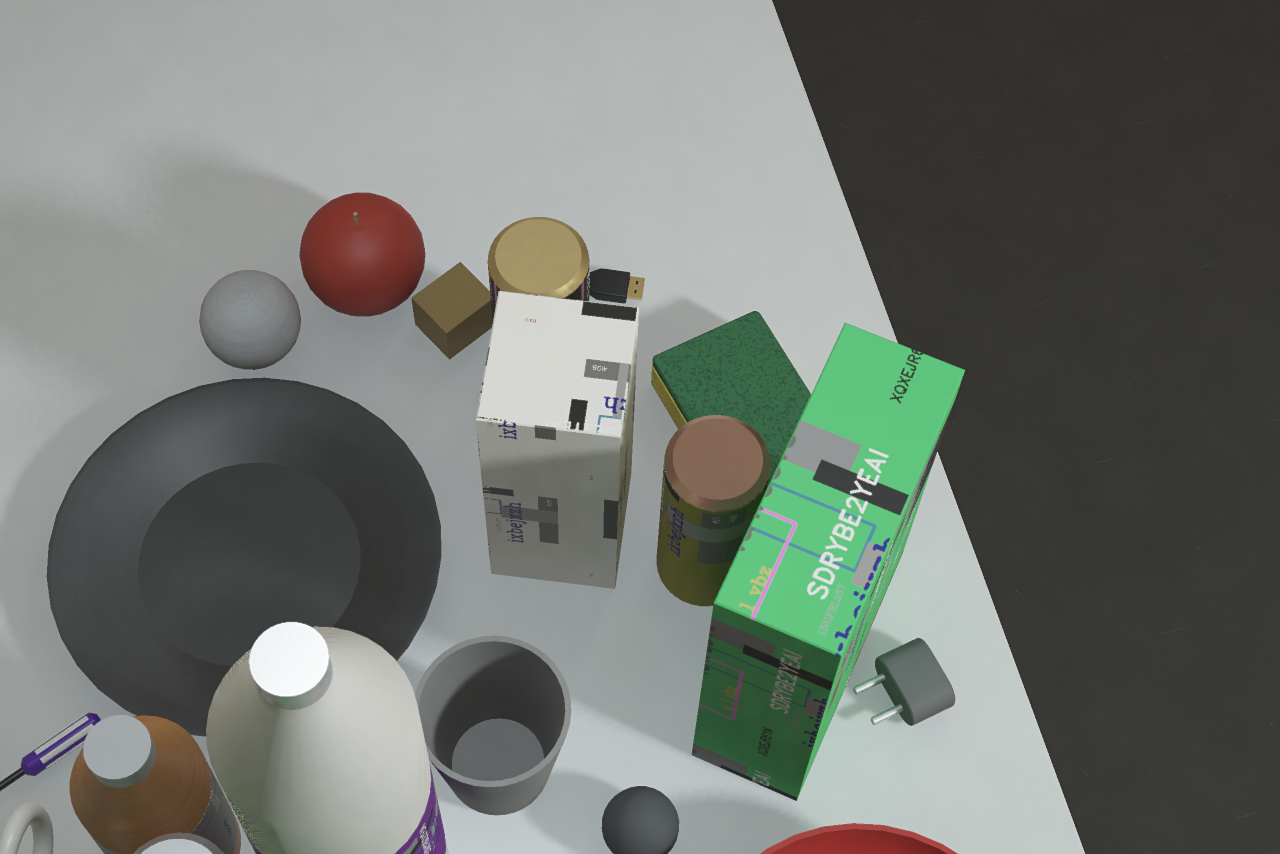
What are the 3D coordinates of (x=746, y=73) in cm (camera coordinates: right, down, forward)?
(6.7, -22.1, 131.5)

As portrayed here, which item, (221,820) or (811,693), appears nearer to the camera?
(811,693)

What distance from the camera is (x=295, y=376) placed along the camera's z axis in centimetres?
121.1

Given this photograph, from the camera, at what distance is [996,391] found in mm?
1988

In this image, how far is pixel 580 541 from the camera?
1103mm

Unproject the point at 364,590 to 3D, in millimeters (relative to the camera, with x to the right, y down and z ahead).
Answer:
(-150, 89, 1145)

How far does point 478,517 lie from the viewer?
1173mm

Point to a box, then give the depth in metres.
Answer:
[557, 437], 0.997 metres

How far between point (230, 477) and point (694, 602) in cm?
26.9

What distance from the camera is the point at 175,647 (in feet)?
3.706

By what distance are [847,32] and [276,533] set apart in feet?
3.904

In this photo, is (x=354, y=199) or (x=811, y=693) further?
(x=354, y=199)

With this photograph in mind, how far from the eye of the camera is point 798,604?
922 millimetres

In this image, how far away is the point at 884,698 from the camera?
113.1 centimetres

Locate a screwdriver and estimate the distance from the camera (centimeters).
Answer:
[54,748], 109.5 centimeters

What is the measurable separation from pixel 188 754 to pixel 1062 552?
3.635 feet

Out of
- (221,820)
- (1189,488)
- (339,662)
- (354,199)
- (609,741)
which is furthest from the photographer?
(1189,488)

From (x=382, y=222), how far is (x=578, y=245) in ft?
0.469

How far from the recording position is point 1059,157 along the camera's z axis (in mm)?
2110
